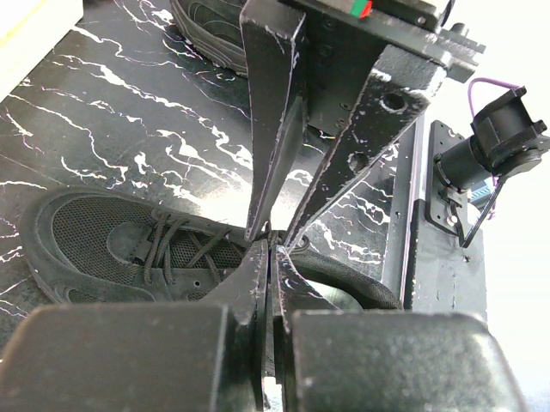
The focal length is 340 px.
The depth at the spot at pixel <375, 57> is 0.11 meters.
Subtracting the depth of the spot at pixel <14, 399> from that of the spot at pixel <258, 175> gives 0.13 meters.
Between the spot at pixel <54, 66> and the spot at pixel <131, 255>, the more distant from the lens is the spot at pixel <54, 66>.
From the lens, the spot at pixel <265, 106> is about 0.14 meters away.
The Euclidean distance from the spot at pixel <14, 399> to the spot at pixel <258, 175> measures 0.14 meters.
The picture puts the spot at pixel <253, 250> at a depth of 0.13 meters.
